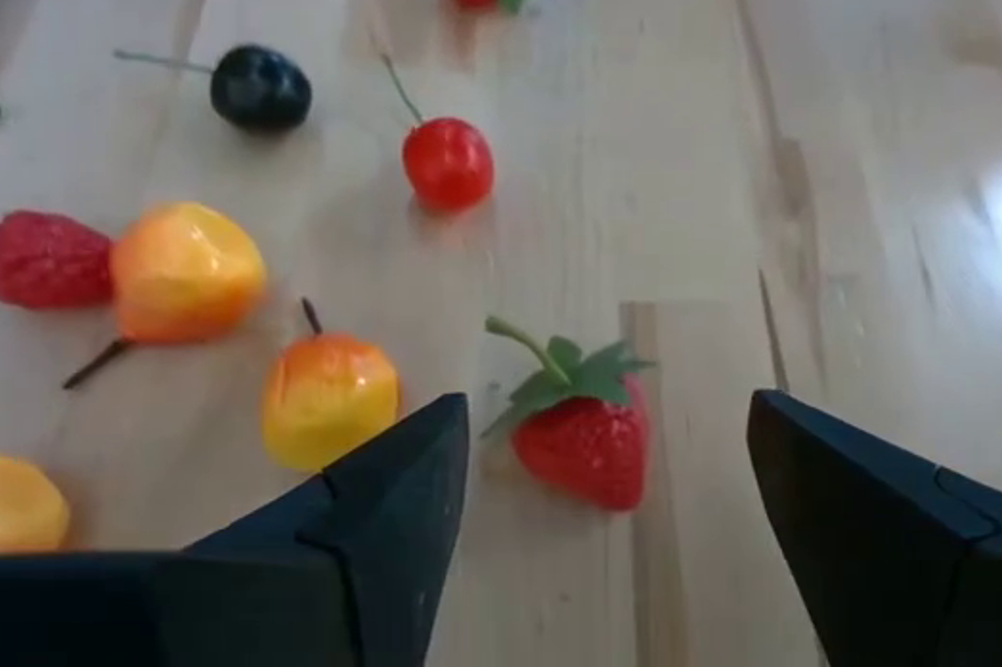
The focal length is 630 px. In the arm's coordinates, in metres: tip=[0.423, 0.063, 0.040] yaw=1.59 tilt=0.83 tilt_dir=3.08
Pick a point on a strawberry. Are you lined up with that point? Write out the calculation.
Strawberry: at (586, 438)
Going straight down, the gripper lands at: (604, 459)
Error right in the picture ≈ -0.004 m
Error up in the picture ≈ 0.004 m
Picture right, in the arm's axes = (cos(yaw), sin(yaw)) = (cos(1.59), sin(1.59)) = (-0.019, 1.000)
Picture up, in the arm's axes = (-sin(yaw), cos(yaw)) = (-1.000, -0.019)
Move = error right * picture right + error up * picture up = -0.004 * (-0.019, 1.000) + 0.004 * (-1.000, -0.019) = (-0.004, -0.004) m
Target = tip + move = (0.423, 0.063) + (-0.004, -0.004) = (0.419, 0.059) m
Length of the move = sqrt((-0.004)^2 + (-0.004)^2) = 0.006 m
Lined up (within 0.02 m)? 0.006 < 0.02, so yes
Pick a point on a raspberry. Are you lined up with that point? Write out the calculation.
Raspberry: at (43, 258)
Going straight down, the gripper lands at: (604, 459)
Error right in the picture ≈ -0.126 m
Error up in the picture ≈ 0.041 m
Picture right, in the arm's axes = (cos(yaw), sin(yaw)) = (cos(1.59), sin(1.59)) = (-0.019, 1.000)
Picture up, in the arm's axes = (-sin(yaw), cos(yaw)) = (-1.000, -0.019)
Move = error right * picture right + error up * picture up = -0.126 * (-0.019, 1.000) + 0.041 * (-1.000, -0.019) = (-0.039, -0.127) m
Target = tip + move = (0.423, 0.063) + (-0.039, -0.127) = (0.384, -0.064) m
Length of the move = sqrt((-0.039)^2 + (-0.127)^2) = 0.133 m
Lined up (within 0.02 m)? 0.133 >= 0.02, so no
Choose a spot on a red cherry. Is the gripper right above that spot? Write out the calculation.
Red cherry: at (448, 163)
Going straight down, the gripper lands at: (604, 459)
Error right in the picture ≈ -0.040 m
Error up in the picture ≈ 0.078 m
Picture right, in the arm's axes = (cos(yaw), sin(yaw)) = (cos(1.59), sin(1.59)) = (-0.019, 1.000)
Picture up, in the arm's axes = (-sin(yaw), cos(yaw)) = (-1.000, -0.019)
Move = error right * picture right + error up * picture up = -0.040 * (-0.019, 1.000) + 0.078 * (-1.000, -0.019) = (-0.077, -0.041) m
Target = tip + move = (0.423, 0.063) + (-0.077, -0.041) = (0.346, 0.022) m
Length of the move = sqrt((-0.077)^2 + (-0.041)^2) = 0.087 m
Lined up (within 0.02 m)? 0.087 >= 0.02, so no
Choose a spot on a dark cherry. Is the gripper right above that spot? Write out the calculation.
Dark cherry: at (259, 86)
Going straight down, the gripper lands at: (604, 459)
Error right in the picture ≈ -0.091 m
Error up in the picture ≈ 0.098 m
Picture right, in the arm's axes = (cos(yaw), sin(yaw)) = (cos(1.59), sin(1.59)) = (-0.019, 1.000)
Picture up, in the arm's axes = (-sin(yaw), cos(yaw)) = (-1.000, -0.019)
Move = error right * picture right + error up * picture up = -0.091 * (-0.019, 1.000) + 0.098 * (-1.000, -0.019) = (-0.096, -0.093) m
Target = tip + move = (0.423, 0.063) + (-0.096, -0.093) = (0.327, -0.030) m
Length of the move = sqrt((-0.096)^2 + (-0.093)^2) = 0.134 m
Lined up (within 0.02 m)? 0.134 >= 0.02, so no
